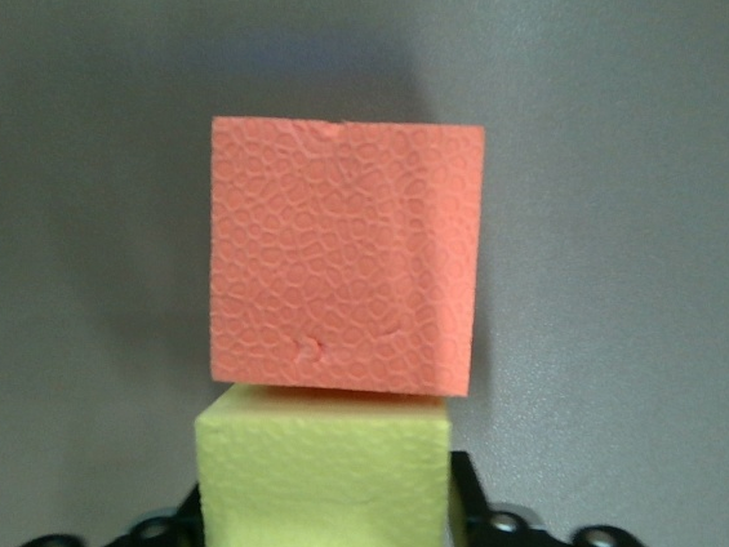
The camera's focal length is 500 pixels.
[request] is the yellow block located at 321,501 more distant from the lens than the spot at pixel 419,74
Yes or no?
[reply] no
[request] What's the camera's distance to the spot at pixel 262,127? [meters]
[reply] 0.108 meters
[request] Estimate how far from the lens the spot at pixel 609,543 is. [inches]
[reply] 3.8 inches
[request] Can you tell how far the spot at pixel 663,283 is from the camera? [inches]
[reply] 6.4 inches
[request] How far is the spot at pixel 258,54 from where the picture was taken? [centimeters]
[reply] 16.7 centimeters
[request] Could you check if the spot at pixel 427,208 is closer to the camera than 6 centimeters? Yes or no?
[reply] no
